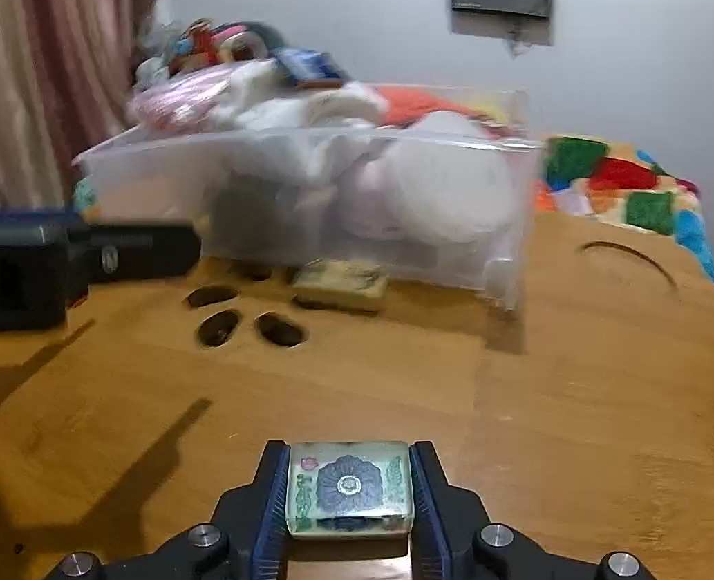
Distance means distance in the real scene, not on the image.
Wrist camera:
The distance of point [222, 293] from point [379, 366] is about 94 mm.
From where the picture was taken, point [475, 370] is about 160 mm away.
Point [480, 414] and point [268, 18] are 2140 mm apart.
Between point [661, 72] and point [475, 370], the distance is 1813 mm.
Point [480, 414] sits 143 mm from the camera.
